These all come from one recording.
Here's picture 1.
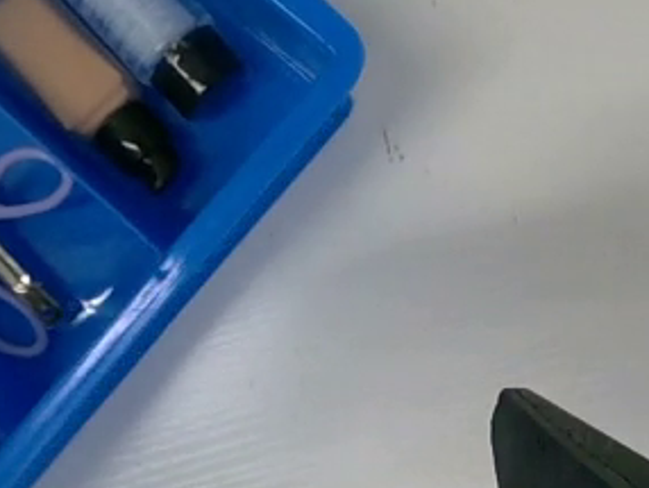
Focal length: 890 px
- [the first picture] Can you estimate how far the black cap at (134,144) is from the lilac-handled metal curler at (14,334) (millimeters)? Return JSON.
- {"value_mm": 93}
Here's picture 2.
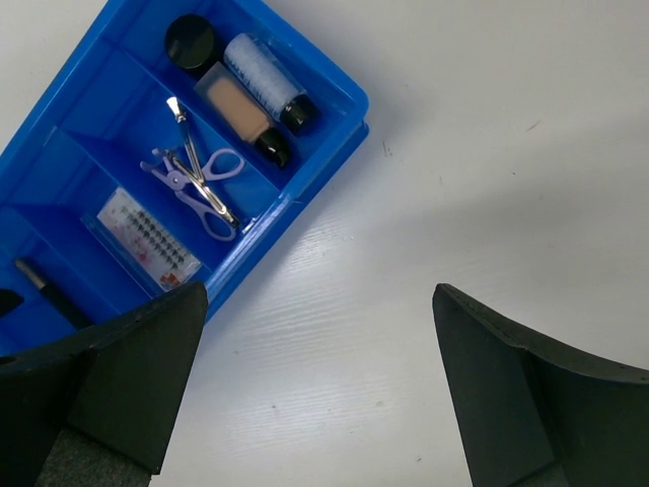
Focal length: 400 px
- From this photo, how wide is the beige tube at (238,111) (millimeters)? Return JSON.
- {"value_mm": 28}
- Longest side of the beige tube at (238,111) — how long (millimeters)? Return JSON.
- {"value_mm": 69}
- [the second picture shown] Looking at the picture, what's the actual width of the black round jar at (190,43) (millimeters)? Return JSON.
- {"value_mm": 47}
